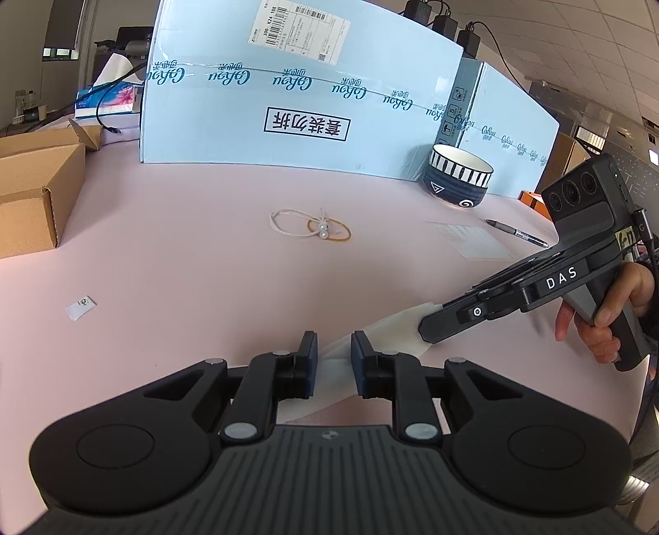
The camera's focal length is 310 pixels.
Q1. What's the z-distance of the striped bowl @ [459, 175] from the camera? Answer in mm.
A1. 435

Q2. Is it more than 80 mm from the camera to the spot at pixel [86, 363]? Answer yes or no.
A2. Yes

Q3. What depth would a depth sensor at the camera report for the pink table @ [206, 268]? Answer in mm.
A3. 208

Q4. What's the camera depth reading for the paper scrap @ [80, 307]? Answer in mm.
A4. 143

